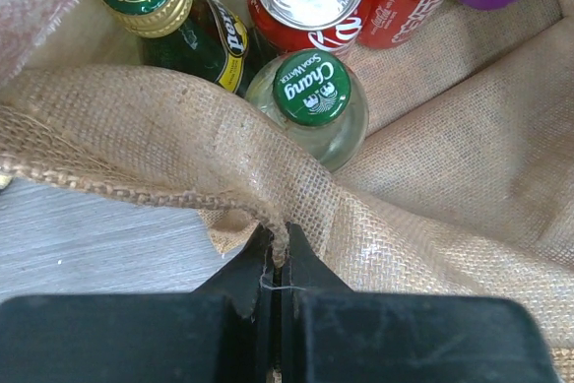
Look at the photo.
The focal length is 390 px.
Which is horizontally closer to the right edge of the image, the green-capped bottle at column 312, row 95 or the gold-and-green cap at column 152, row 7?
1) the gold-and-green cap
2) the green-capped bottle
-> 2)
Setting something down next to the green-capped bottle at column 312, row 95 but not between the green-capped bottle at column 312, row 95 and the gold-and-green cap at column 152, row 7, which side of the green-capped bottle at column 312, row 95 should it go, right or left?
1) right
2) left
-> 1)
